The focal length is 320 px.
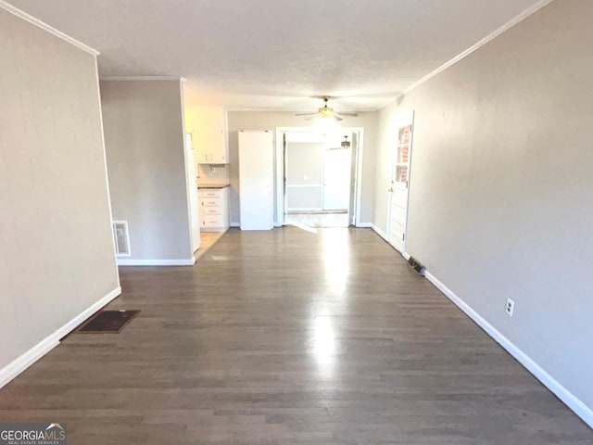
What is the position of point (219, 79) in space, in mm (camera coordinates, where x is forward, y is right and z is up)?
(4039, -991, 1834)

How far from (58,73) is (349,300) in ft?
11.0

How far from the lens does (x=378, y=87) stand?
451cm

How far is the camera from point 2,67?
2.11m

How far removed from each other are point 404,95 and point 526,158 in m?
3.04

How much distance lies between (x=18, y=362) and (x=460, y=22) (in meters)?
4.04

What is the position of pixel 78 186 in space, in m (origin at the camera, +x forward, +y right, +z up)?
(2.83, -1.96, 0.32)

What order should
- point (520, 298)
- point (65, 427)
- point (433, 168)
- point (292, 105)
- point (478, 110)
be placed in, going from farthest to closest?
point (292, 105), point (433, 168), point (478, 110), point (520, 298), point (65, 427)

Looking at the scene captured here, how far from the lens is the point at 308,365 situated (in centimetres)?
227

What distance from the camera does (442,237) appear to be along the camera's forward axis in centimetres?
358

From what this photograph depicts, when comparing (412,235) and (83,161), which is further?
(412,235)

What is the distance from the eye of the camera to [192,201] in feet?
16.5

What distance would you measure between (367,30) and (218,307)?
111 inches

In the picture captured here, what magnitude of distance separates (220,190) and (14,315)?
171 inches

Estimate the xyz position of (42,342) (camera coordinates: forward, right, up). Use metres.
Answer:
(2.41, -1.95, -0.92)

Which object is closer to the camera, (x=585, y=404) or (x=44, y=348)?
(x=585, y=404)

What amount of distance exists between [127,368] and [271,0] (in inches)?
106

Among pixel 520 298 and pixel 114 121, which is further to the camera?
pixel 114 121

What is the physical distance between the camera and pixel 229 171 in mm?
6793

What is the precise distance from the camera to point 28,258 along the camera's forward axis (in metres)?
2.29

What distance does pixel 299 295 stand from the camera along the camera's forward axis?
11.4ft

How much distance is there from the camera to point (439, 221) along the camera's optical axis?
363 centimetres

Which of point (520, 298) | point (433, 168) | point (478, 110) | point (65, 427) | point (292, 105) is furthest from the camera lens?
point (292, 105)
